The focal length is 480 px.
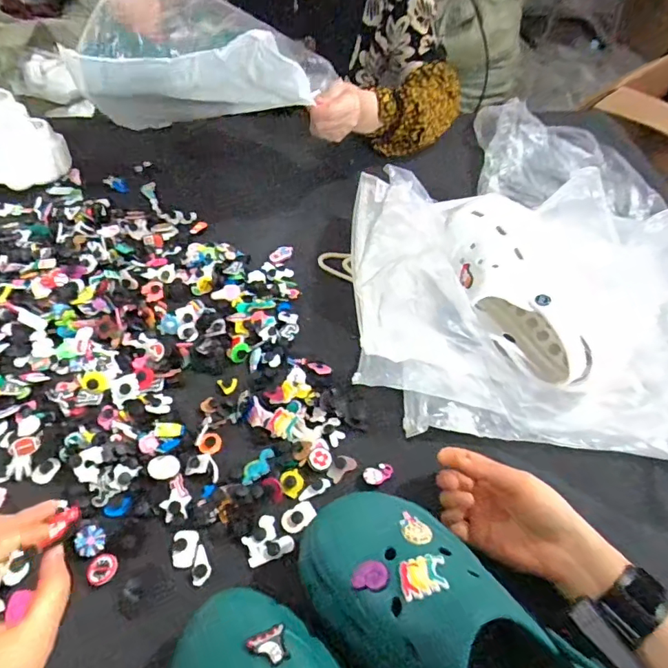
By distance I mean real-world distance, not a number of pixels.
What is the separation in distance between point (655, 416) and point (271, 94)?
21.67 inches

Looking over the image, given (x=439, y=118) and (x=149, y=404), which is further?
(x=439, y=118)

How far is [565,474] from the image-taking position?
49.8 centimetres

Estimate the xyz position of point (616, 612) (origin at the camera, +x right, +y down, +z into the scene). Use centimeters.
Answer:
(20.8, 20.5, 35.8)

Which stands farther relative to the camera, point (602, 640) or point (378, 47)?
point (378, 47)

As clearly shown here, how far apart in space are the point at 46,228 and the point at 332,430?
500mm

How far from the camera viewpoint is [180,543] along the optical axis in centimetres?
43.0

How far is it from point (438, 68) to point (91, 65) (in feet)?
1.75

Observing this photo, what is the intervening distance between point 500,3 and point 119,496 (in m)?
2.81

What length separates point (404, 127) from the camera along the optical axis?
2.521ft

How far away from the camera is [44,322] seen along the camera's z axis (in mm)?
573

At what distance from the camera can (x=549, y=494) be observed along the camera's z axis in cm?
40.0

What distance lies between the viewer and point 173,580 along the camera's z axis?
1.354 ft

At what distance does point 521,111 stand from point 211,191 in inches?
21.11

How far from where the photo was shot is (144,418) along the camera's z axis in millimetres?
504

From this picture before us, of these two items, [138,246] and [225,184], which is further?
[225,184]

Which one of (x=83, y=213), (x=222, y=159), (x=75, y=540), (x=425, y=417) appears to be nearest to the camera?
(x=75, y=540)

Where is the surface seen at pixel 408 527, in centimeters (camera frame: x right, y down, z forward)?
(5.5, 14.3, 35.9)

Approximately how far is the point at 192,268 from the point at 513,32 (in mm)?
2438

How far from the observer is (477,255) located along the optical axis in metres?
0.53

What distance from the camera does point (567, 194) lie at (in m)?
0.62

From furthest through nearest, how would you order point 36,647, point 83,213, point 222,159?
point 222,159 → point 83,213 → point 36,647

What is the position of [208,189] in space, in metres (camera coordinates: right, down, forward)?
(-0.216, -0.249, 0.831)
